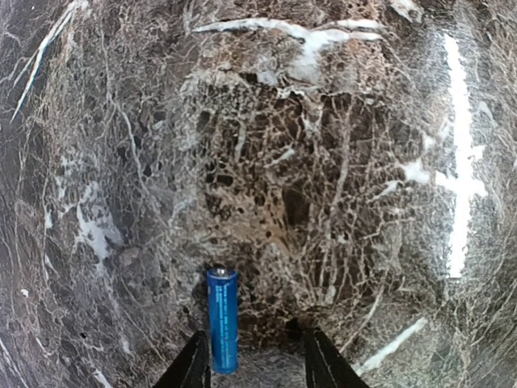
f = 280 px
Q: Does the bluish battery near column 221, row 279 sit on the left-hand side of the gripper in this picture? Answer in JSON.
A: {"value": true}
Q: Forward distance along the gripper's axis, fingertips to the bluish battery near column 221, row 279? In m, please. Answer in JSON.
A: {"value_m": 0.011}
